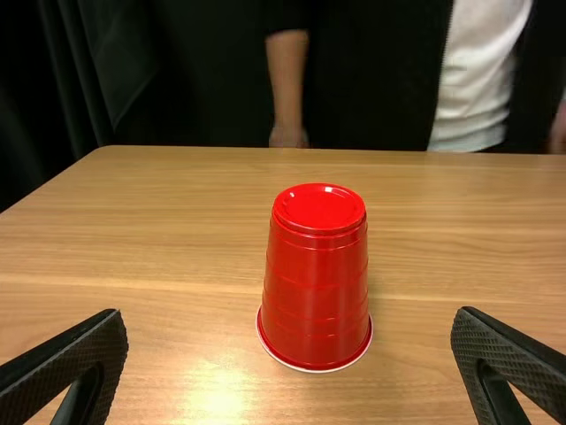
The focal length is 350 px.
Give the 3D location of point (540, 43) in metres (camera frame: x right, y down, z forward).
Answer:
(0.401, -0.263, 0.539)

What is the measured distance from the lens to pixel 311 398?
234mm

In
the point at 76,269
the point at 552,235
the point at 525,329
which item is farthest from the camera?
the point at 552,235

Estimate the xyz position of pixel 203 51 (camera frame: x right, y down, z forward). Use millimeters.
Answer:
(-144, -278, 601)

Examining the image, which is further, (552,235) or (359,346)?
(552,235)

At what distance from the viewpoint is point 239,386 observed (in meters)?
0.241

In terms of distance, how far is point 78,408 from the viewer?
0.064 meters

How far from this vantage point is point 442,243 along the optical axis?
37.8 cm

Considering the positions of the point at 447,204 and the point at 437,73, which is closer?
the point at 447,204

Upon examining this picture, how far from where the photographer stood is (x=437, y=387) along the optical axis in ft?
0.786

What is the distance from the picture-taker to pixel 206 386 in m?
0.241

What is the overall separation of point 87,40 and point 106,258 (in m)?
0.463

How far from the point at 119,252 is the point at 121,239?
0.025 meters

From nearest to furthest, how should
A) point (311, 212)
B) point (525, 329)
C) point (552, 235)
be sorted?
1. point (311, 212)
2. point (525, 329)
3. point (552, 235)

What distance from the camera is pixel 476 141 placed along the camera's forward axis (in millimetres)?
626

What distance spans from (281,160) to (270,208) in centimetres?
15.1

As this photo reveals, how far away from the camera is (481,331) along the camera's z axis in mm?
71

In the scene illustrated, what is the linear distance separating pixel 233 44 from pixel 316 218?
0.486 meters

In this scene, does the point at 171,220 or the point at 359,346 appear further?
the point at 171,220

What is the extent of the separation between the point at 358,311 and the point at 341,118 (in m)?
0.468

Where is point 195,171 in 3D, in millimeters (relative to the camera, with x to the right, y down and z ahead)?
(-141, -62, 541)

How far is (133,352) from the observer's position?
265 millimetres

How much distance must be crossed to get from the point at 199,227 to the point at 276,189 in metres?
0.130
